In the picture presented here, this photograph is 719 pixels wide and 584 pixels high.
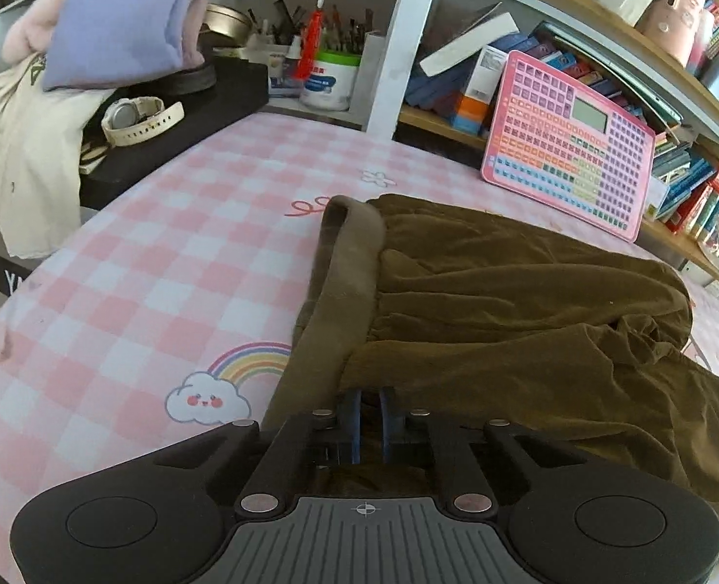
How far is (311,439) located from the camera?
0.288 ft

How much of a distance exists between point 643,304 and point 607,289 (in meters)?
0.049

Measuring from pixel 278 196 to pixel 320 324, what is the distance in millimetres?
180

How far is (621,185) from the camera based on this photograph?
0.463 m

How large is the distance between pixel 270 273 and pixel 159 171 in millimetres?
189

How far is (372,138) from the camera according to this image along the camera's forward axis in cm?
48.7

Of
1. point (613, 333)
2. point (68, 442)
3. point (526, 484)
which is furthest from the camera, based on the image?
point (613, 333)

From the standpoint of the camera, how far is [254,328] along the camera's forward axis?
0.199m

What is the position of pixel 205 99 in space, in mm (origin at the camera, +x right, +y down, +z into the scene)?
(-187, -236, 371)

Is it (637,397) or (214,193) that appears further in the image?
(214,193)

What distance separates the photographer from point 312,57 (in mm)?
465

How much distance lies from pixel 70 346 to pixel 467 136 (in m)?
0.534

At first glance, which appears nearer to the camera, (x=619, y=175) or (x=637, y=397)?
(x=637, y=397)

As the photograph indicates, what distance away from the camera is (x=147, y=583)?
0.033m

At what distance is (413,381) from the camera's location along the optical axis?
161 millimetres

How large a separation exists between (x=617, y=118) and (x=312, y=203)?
516mm

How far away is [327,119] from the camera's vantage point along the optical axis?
0.548 meters

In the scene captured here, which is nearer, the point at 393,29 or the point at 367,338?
the point at 367,338

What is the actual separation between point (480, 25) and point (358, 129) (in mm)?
260

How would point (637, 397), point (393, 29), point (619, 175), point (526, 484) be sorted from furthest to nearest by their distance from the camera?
point (619, 175) → point (393, 29) → point (637, 397) → point (526, 484)

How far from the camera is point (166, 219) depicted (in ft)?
0.834

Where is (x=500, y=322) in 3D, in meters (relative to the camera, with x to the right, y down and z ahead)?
(0.082, 0.017, 0.202)

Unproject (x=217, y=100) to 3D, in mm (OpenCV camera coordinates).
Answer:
(-178, -242, 389)
